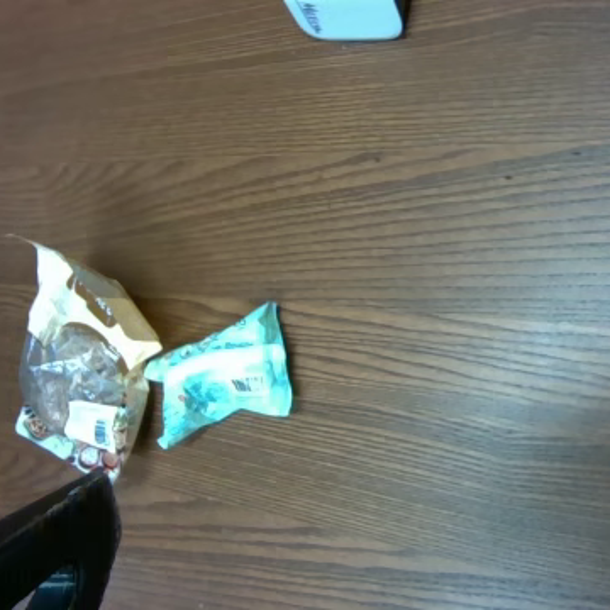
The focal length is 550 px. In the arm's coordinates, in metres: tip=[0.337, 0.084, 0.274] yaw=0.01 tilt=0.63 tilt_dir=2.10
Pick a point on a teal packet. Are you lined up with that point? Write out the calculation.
Teal packet: pixel (221, 375)
Where the gripper would land if lowered straight down: (529, 402)
Error right in the image ≈ -0.219 m
Error up in the image ≈ 0.015 m
Image right, in the arm's axes = (cos(yaw), sin(yaw)) = (cos(0.01), sin(0.01)) = (1.000, 0.010)
Image up, in the arm's axes = (-sin(yaw), cos(yaw)) = (-0.010, 1.000)
Move = error right * image right + error up * image up = -0.219 * (1.000, 0.010) + 0.015 * (-0.010, 1.000) = (-0.219, 0.013) m
Goal = tip + move = (0.337, 0.084) + (-0.219, 0.013) = (0.118, 0.097) m
Length of the move = sqrt((-0.219)^2 + 0.013^2) = 0.219 m
Lined up (within 0.02 m)? 0.219 >= 0.02, so no
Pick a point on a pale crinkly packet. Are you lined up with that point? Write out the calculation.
Pale crinkly packet: pixel (92, 339)
Where the gripper would land if lowered straight down: (529, 402)
Error right in the image ≈ -0.338 m
Error up in the image ≈ 0.041 m
Image right, in the arm's axes = (cos(yaw), sin(yaw)) = (cos(0.01), sin(0.01)) = (1.000, 0.010)
Image up, in the arm's axes = (-sin(yaw), cos(yaw)) = (-0.010, 1.000)
Move = error right * image right + error up * image up = -0.338 * (1.000, 0.010) + 0.041 * (-0.010, 1.000) = (-0.338, 0.038) m
Goal = tip + move = (0.337, 0.084) + (-0.338, 0.038) = (-0.001, 0.122) m
Length of the move = sqrt((-0.338)^2 + 0.038^2) = 0.340 m
Lined up (within 0.02 m)? 0.340 >= 0.02, so no
